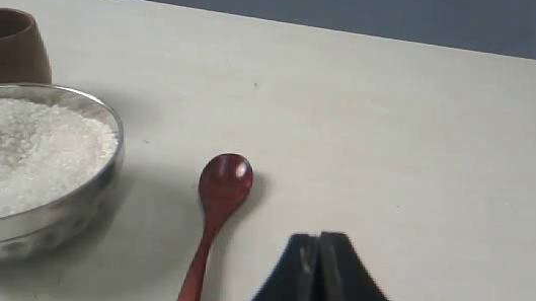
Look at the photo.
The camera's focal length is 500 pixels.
What depth does the camera see the spoon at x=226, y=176 at (cm)? Reply in plain English.
Somewhere near 38 centimetres.
how far forward must the claw go to be level with the wooden cup
Use cm. Reply in plain English.
The wooden cup is 29 centimetres ahead.
How much left-right adjustment before the fingers are lined up with the wooden cup (cm)? Reply in plain English.
Probably 23 centimetres to the left.
how far is the spoon off the gripper centerline, left or right (cm)? Reply in plain English.
About 7 centimetres to the left.
